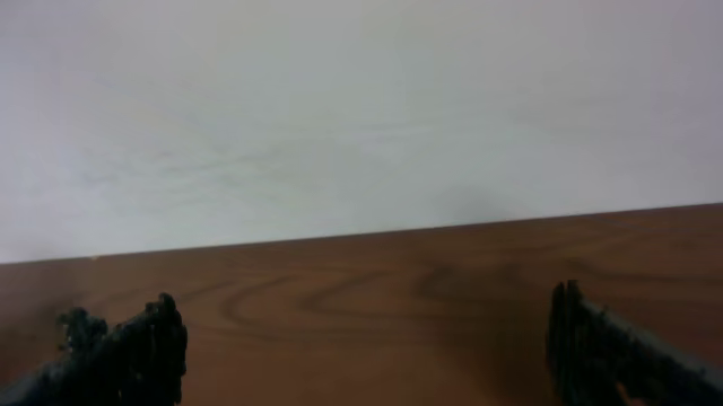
(1) Find which of pixel (x=504, y=171) and pixel (x=484, y=73) lies farther from the camera.
(A) pixel (x=504, y=171)
(B) pixel (x=484, y=73)
Solution: (A) pixel (x=504, y=171)
(2) Tell me the distance from the viewpoint to pixel (x=78, y=258).
(A) 60.0 centimetres
(B) 31.6 centimetres
(C) 113.8 centimetres
(D) 215.8 centimetres
Solution: (A) 60.0 centimetres
(3) Judging from the image, how far is pixel (x=484, y=73) from pixel (x=672, y=169)?
(A) 11.0 centimetres
(B) 23.9 centimetres
Solution: (B) 23.9 centimetres
(4) what is distance of pixel (x=655, y=171) to the camera
(A) 39.1 centimetres
(B) 22.5 centimetres
Solution: (A) 39.1 centimetres
(5) Would you say pixel (x=690, y=337) or pixel (x=672, y=169) is farther from the camera?
(A) pixel (x=672, y=169)
(B) pixel (x=690, y=337)
Solution: (A) pixel (x=672, y=169)
(6) What distance is pixel (x=517, y=95) from the camera at?
(A) 69.0 centimetres
(B) 35.2 centimetres
Solution: (B) 35.2 centimetres
